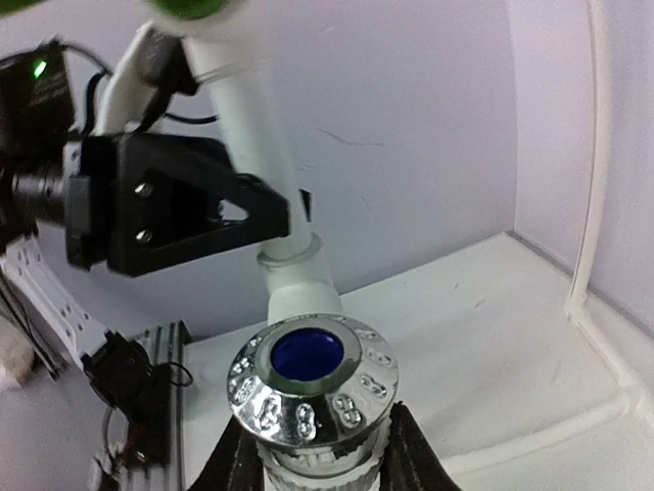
(1) please estimate depth for the slippery chrome knob located at 312,368
Solution: 2.9 inches
(2) What depth would a depth sensor at the camera report for the point at 359,146?
Solution: 22.2 inches
(3) what depth is the point at 46,440 at
Solution: 16.7 inches
